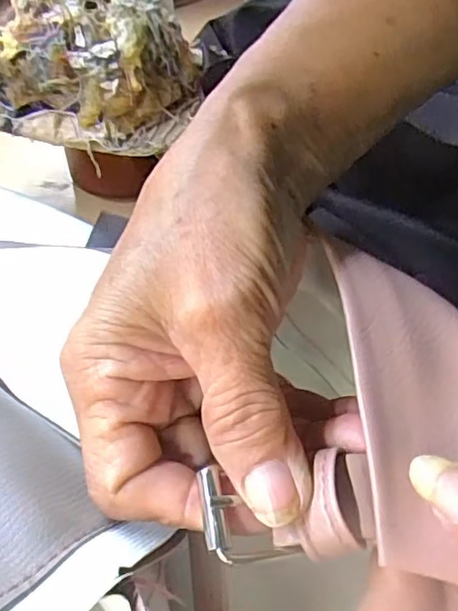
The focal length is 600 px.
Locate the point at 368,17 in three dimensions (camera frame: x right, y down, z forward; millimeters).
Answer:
(43, -88, 192)

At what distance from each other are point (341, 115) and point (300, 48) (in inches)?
0.90

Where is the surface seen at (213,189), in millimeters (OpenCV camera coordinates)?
(-4, -28, 148)

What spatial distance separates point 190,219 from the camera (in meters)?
0.14

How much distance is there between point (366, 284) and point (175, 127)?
0.21 m

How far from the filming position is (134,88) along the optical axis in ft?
1.07

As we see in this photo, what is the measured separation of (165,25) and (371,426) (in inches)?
10.85

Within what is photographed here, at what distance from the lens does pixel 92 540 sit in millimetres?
139

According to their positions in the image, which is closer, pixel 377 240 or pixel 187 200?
pixel 187 200

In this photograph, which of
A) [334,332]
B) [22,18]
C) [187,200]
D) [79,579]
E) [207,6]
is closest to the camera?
[79,579]

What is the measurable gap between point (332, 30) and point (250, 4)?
303 mm

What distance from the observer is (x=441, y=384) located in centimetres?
15.5

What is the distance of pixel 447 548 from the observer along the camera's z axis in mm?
130

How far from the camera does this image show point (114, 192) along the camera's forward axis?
0.40 meters

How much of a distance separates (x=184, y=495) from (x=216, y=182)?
0.08m

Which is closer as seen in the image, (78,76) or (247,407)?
(247,407)

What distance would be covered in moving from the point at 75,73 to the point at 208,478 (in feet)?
0.85

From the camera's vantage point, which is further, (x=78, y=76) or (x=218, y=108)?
(x=78, y=76)

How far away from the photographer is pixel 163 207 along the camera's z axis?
14.9cm

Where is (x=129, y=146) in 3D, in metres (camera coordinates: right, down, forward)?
(-0.055, -0.087, 0.329)

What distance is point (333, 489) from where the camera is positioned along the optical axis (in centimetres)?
13.7

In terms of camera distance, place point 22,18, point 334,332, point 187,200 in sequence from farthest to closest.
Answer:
point 22,18
point 334,332
point 187,200

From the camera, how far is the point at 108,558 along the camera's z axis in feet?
0.44
